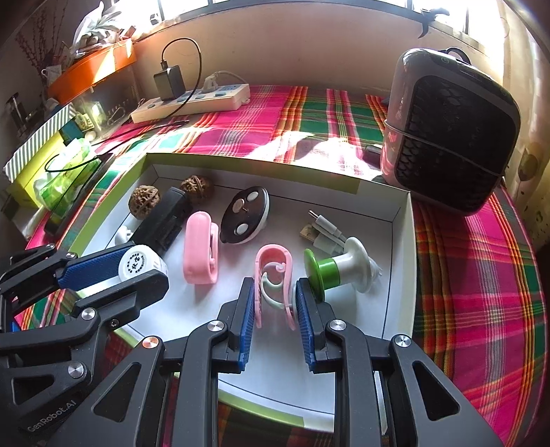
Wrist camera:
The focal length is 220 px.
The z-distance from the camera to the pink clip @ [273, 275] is 0.122m.
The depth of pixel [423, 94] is 0.100m.
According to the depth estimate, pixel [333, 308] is 0.120m from the camera.
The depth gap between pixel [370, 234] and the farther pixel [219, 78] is 0.189m.
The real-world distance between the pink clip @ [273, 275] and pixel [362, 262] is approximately 0.051m.
